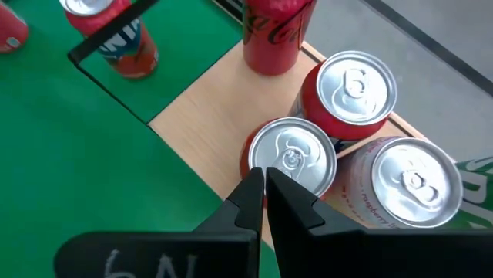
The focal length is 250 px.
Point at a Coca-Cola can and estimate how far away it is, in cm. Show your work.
Position in the image: (347, 99)
Edge pixels: (311, 70), (382, 125)
Size in pixels = √((382 − 311)² + (125 − 70)²) = 90 px
Physical size ≈ 5.9 cm
Distance = focal length × physical size ÷ size in pixels = 250 × 5.9 ÷ 90 = 16.4 cm
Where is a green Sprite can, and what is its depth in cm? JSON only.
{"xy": [473, 216], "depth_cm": 18.4}
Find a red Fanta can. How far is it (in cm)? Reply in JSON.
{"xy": [14, 30], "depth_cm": 34.2}
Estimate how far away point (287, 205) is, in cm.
7.2
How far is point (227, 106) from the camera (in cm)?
29.2
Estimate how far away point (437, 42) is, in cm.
131.7
